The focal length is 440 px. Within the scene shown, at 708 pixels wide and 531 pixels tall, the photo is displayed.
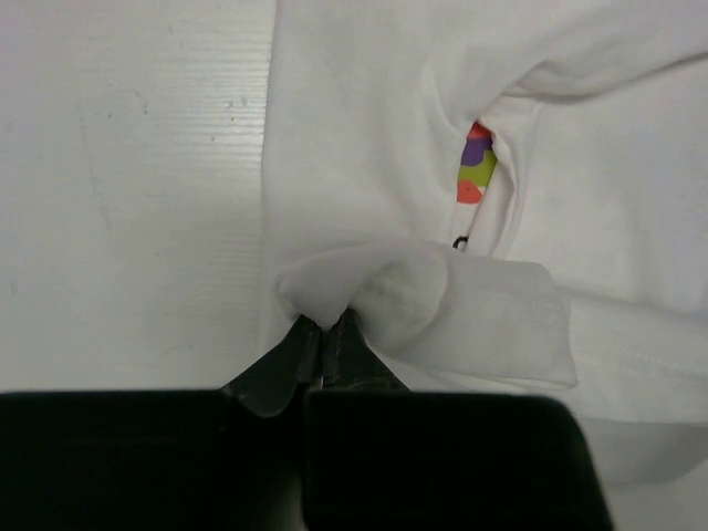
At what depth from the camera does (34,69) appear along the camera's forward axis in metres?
0.21

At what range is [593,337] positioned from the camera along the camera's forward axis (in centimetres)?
16.8

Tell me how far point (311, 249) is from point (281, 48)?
101 mm

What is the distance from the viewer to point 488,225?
23.6 centimetres

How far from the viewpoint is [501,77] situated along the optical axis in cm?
22.0

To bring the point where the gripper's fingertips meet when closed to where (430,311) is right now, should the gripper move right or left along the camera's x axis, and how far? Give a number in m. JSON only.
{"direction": "right", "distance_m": 0.035}

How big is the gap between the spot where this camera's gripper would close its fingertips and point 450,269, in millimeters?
47

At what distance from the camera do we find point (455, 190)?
0.752ft

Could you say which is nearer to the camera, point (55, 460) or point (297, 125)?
point (55, 460)

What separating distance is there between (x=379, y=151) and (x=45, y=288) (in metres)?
0.19

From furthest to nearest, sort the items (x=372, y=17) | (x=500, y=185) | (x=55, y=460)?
(x=500, y=185) > (x=372, y=17) > (x=55, y=460)

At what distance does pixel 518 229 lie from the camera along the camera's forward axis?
0.24m

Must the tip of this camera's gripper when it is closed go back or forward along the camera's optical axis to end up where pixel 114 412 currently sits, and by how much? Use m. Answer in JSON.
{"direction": "back", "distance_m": 0.116}

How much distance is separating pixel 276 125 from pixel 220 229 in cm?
6.1

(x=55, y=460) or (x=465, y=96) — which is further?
(x=465, y=96)

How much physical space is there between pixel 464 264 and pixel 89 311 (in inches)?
7.90

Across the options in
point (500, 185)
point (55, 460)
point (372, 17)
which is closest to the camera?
point (55, 460)

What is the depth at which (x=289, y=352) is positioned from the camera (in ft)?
0.33

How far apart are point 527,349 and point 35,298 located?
0.806 ft

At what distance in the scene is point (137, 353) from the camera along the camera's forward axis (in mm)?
242

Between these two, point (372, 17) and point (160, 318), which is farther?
point (160, 318)

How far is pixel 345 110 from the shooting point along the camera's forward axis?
0.22 m

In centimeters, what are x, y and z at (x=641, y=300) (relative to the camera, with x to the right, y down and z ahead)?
(17.2, 1.8, 25.0)

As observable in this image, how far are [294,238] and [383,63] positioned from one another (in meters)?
0.10

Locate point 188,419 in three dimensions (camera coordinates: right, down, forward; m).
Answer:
(-0.012, 0.012, 0.034)

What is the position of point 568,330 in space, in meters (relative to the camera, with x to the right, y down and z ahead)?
(0.081, 0.022, 0.158)

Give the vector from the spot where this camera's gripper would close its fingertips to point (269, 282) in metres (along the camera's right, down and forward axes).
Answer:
(-0.036, -0.010, 0.086)
